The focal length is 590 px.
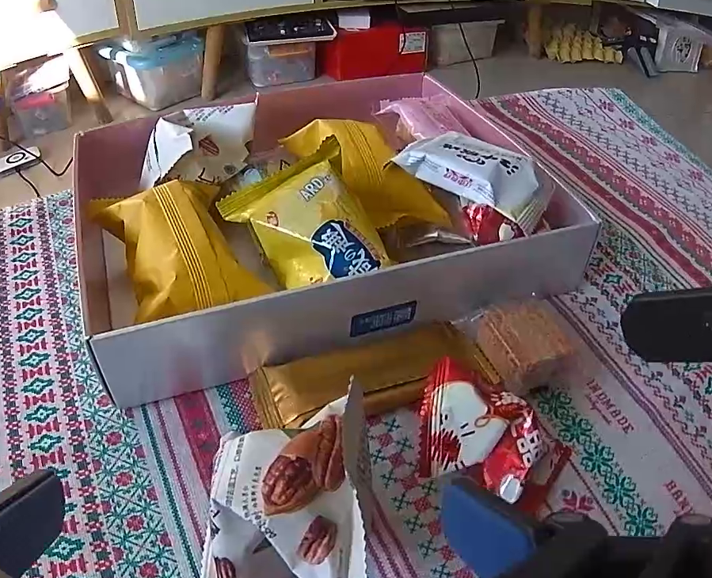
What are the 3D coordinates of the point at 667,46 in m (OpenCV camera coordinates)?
(0.982, -0.751, 1.525)

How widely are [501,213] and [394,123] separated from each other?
137mm

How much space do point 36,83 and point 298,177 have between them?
3.332 feet

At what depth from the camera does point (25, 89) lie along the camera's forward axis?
1.001 meters

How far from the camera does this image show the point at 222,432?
241 mm

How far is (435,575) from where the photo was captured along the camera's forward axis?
19.4cm

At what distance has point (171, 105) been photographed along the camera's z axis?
1.185 m

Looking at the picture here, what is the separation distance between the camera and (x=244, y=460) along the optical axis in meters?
0.179

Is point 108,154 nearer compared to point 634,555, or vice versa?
point 634,555

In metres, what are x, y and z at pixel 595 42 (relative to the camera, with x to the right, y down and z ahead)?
(0.734, -0.735, 1.550)

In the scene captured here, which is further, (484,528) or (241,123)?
(241,123)

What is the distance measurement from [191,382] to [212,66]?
1.066 m

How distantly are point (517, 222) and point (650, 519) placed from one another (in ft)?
0.475

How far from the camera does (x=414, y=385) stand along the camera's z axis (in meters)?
0.247

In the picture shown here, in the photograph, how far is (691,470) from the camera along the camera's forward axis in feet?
0.755

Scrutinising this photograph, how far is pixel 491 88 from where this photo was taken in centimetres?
130.6

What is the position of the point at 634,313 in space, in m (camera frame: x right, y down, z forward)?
(0.079, 0.005, 0.152)

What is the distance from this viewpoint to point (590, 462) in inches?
9.13

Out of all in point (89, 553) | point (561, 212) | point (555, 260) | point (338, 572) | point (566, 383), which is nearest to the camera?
point (338, 572)

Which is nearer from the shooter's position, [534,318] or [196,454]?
[196,454]

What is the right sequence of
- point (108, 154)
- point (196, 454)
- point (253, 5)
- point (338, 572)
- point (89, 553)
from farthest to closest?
point (253, 5) → point (108, 154) → point (196, 454) → point (89, 553) → point (338, 572)

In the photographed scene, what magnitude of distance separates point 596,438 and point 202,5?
1.072 meters

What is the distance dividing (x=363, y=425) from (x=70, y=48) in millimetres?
1072
